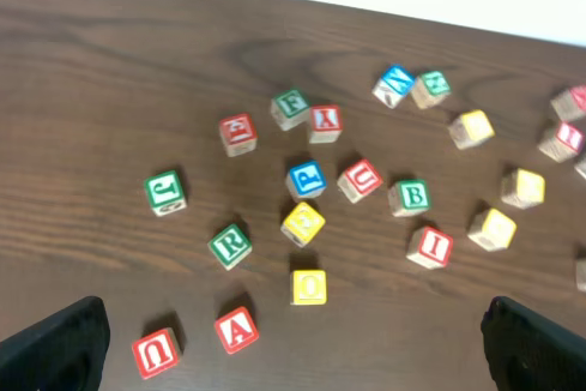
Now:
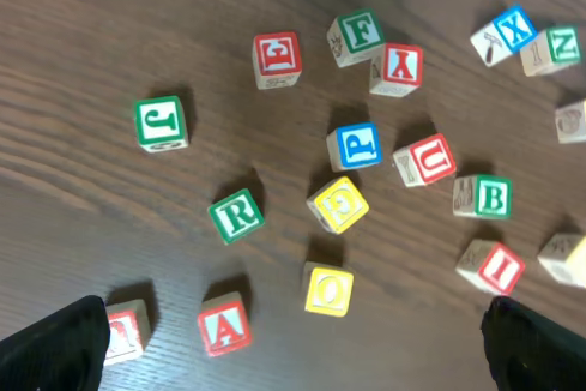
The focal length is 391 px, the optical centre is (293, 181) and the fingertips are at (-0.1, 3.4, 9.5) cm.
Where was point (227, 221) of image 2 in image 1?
[224, 249]
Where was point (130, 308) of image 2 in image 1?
[163, 328]
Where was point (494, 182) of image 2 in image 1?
[412, 184]
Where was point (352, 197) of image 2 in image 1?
[311, 215]
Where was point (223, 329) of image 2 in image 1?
[235, 330]
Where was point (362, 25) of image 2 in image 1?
[292, 99]
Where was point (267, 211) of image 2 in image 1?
[253, 241]
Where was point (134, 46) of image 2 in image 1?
[137, 146]
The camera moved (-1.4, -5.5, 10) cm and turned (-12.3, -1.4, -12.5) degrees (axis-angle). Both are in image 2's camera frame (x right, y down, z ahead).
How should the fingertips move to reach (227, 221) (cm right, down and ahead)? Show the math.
In image 1: (224, 249)
Lens distortion: small
Corrected for the turn = (224, 249) rotated by (12.3, 1.4, 12.5) degrees = (231, 150)
Parallax in y = 150 - 221 = -71 px
Pixels from centre = 150 - 181 = -31 px
Depth = (focal length × move down - pixels from centre × move ahead) / parallax = (391 × (-5.5) - (-31) × 10) / (-71) = (-2150.5 - (-310)) / (-71) = -1840.5 / (-71) = 25.9 cm
Right of the camera = (x - centre x) × depth / focal length = (227 - 293) × 25.9 / 391 = -4.4 cm
Down from the camera = (y - centre y) × depth / focal length = (221 - 181) × 25.9 / 391 = 2.6 cm
Offset = (right, down, depth) - fingertips = (-4.4, 2.6, 25.9) - (-0.1, 3.4, 9.5) = (-4.3, -0.8, 16.4) cm
Would closing now pinch that exact spot? no
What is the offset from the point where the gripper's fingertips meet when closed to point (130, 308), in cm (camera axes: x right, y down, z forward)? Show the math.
In image 1: (163, 328)
Lens distortion: small
Corrected for the turn = (163, 328) rotated by (12.3, 1.4, 12.5) degrees = (161, 210)
Parallax in y = 210 - 308 = -98 px
Pixels from centre = 210 - 181 = 29 px
Depth = (focal length × move down - pixels from centre × move ahead) / parallax = (391 × (-5.5) - 29 × 10) / (-98) = (-2150.5 - 290) / (-98) = -2440.5 / (-98) = 24.9 cm
Right of the camera ≈ -10.5 cm
Down from the camera ≈ 8.2 cm
Offset = (right, down, depth) - fingertips = (-10.5, 8.2, 24.9) - (-0.1, 3.4, 9.5) = (-10.4, 4.8, 15.4) cm
Would closing now pinch that exact spot? no
